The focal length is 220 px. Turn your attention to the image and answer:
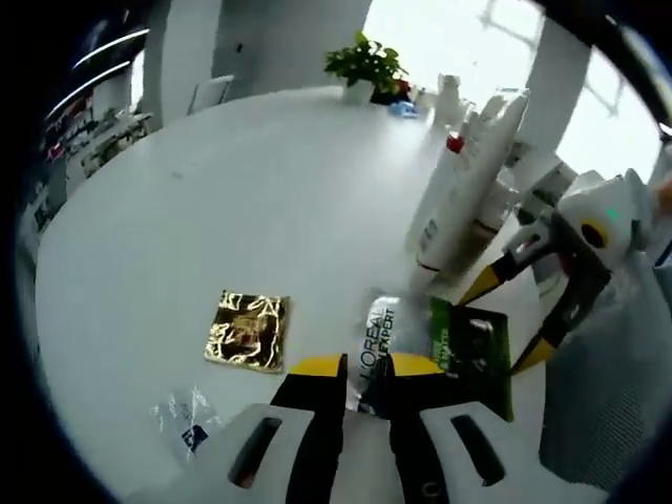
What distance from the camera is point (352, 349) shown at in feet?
0.507

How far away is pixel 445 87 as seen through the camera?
67.1cm

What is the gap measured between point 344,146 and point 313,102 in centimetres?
56.0

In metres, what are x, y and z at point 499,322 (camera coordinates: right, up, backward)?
(0.144, -0.065, -0.187)

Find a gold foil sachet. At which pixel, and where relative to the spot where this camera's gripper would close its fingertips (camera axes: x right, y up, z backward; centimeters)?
(249,331), offset (-8.0, -0.5, -2.4)

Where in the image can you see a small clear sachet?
(189, 421)

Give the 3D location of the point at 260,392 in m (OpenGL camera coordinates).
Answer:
(-0.066, -0.091, -0.122)

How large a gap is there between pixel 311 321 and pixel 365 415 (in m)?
0.082

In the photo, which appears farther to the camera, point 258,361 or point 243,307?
point 243,307

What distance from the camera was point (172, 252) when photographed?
0.177m

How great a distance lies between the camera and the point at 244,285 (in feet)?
0.572

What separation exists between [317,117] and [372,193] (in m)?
0.441

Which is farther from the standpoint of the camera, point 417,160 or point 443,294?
point 417,160

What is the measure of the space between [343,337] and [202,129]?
2.182 feet

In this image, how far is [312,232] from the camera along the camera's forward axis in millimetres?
228

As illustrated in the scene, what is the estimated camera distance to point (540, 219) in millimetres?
149

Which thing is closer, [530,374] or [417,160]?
[530,374]

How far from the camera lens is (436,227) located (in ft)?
0.507

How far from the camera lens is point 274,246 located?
8.18 inches

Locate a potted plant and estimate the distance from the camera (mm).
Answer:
[368,68], 687 mm

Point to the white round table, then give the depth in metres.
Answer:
(210, 189), 0.254 metres
